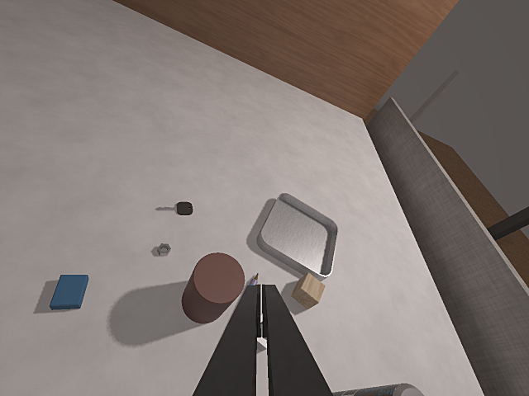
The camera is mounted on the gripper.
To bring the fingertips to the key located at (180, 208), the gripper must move 138 millimeters to the left, 34 millimeters up and 272 millimeters forward.
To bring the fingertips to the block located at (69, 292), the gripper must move 216 millimeters to the left, 52 millimeters down and 129 millimeters forward.
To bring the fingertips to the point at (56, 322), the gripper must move 224 millimeters to the left, 81 millimeters down and 120 millimeters forward.
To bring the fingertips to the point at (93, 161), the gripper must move 283 millimeters to the left, 114 millimeters up and 271 millimeters forward.
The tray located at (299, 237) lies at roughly 484 millimeters from the camera.
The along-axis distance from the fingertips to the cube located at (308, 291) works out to 224 millimeters.
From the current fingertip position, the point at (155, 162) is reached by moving 201 millimeters to the left, 119 millimeters up and 322 millimeters forward.
